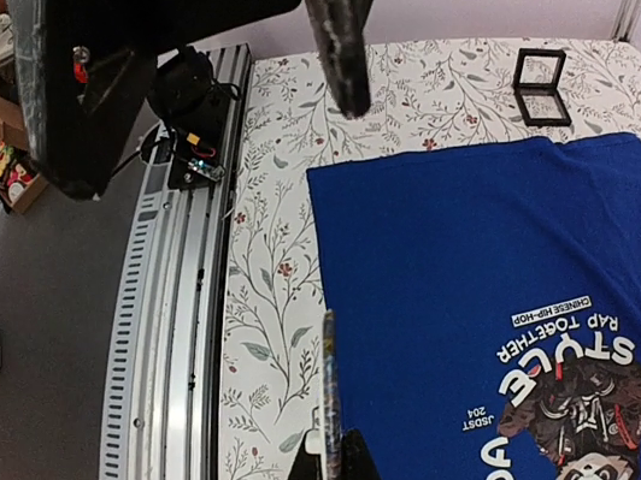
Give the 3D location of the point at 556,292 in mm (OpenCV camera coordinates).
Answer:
(244, 56, 377)

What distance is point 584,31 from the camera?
609 mm

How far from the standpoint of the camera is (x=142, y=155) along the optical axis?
0.57 m

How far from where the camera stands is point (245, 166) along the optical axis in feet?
1.73

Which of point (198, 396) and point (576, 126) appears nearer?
point (198, 396)

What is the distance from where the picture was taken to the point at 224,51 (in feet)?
2.21

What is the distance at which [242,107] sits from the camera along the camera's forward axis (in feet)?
1.93

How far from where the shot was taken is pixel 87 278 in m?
0.48

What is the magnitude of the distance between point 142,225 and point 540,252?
485 mm

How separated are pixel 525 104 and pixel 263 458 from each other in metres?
0.55

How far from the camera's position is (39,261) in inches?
20.30

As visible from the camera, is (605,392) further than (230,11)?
Yes

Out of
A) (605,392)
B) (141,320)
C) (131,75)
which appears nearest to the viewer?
(131,75)

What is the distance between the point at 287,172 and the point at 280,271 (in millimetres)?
135

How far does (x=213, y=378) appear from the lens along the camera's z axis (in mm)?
399

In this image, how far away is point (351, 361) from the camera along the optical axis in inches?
15.11

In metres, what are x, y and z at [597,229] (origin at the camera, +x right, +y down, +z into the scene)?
(0.318, -0.012, 0.400)

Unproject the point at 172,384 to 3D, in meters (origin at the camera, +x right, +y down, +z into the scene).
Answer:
(-0.157, 0.153, 0.399)

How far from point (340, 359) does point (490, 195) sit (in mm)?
249

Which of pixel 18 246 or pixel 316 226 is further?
pixel 18 246

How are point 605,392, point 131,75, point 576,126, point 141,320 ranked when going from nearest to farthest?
point 131,75 < point 605,392 < point 141,320 < point 576,126

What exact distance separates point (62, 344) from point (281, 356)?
29.5 cm

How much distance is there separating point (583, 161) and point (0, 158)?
0.94m
